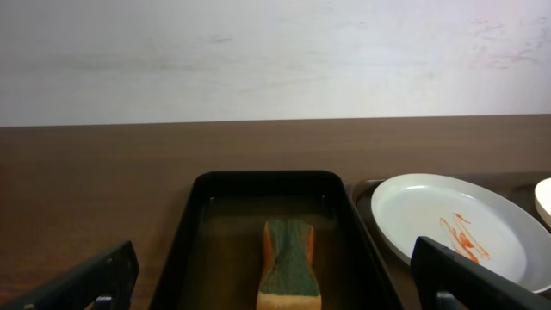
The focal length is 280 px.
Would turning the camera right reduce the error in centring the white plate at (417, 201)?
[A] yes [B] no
A
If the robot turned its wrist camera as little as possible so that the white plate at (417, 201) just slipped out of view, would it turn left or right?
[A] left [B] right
A
